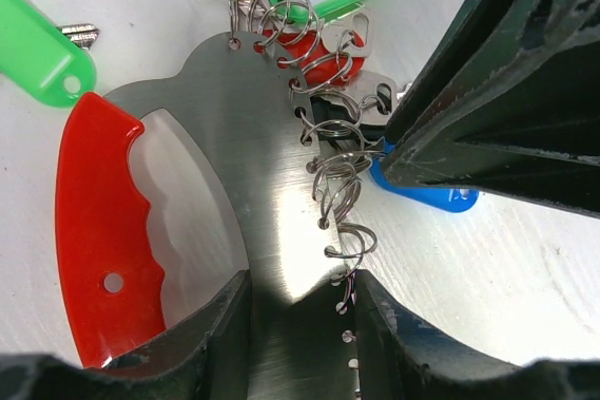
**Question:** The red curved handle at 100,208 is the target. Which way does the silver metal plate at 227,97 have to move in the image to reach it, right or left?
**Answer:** left

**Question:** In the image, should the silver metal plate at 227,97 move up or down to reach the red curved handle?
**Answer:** down

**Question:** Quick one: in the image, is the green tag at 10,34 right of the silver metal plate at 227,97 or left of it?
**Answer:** left

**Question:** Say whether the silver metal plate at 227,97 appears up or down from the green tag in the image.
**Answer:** down

